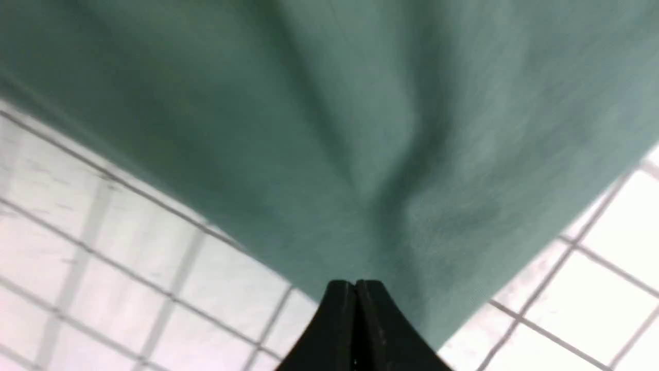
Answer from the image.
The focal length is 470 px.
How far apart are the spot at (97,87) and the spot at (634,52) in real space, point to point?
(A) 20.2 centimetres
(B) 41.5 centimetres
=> A
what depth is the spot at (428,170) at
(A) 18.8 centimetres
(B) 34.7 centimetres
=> A
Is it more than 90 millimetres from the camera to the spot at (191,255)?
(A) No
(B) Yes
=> B
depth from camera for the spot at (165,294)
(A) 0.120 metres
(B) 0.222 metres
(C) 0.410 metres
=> B
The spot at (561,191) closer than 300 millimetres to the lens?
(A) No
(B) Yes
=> B
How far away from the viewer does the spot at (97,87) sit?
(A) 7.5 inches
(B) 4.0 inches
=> A
